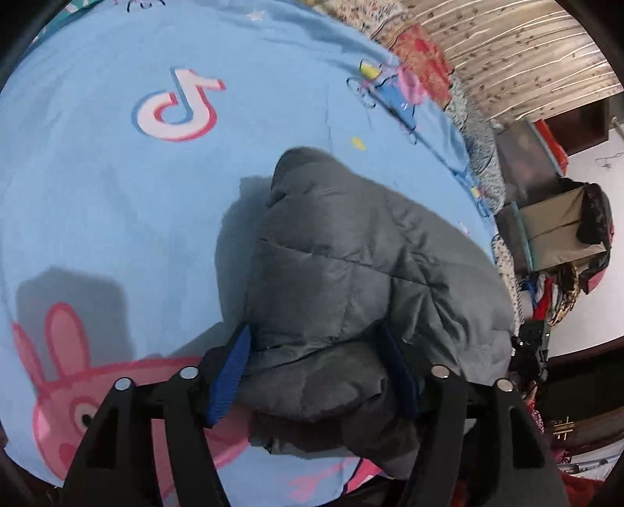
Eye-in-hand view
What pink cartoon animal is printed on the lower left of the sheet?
It is a pink cartoon pig face with upright ears.
Determine whether the blue cartoon-print bedsheet at column 117, row 195 is positioned farther from the camera than the point at column 367, row 165.
No
Q: distance between the point at column 119, row 171 and the blue cartoon-print bedsheet at column 117, row 195? [mm] A rough figure will do.
Best guess: 19 millimetres.
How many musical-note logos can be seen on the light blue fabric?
There is one musical-note logo on the fabric.
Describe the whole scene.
A bundled grey padded item rests on a light blue sheet printed with cartoon designs, with black gripper parts reaching in from the bottom. Patterned fabrics and a striped curtain-like cloth are near the top right. Clothes and other household items are piled up along the right side.
Which of the point at column 209, row 187 and the point at column 365, row 288 is at the greater distance from the camera?
That's the point at column 209, row 187.
